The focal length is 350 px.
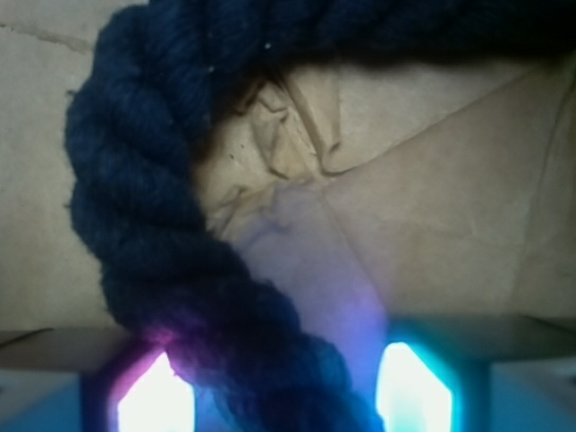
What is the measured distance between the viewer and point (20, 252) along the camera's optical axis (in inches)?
2.37

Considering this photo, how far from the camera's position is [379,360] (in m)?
0.060

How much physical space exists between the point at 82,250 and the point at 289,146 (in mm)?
42

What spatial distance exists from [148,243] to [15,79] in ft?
0.154

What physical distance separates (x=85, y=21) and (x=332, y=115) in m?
0.049

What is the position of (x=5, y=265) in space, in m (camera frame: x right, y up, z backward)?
(-0.053, -0.009, -0.060)

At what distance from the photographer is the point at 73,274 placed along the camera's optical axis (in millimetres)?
61

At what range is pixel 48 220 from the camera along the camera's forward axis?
0.061 m

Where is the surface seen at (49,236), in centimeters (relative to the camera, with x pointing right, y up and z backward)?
(-4.4, -0.4, -6.1)

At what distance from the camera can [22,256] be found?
60 millimetres

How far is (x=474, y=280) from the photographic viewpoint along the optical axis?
0.060 meters

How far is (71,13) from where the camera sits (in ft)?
0.199

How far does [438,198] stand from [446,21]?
0.027 meters

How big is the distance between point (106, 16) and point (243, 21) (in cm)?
3.5

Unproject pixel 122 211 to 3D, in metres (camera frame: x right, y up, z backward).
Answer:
(-0.022, 0.001, -0.046)

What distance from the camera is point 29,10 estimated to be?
0.198ft

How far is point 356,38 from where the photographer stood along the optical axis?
0.170ft

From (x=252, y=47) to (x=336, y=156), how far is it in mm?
22
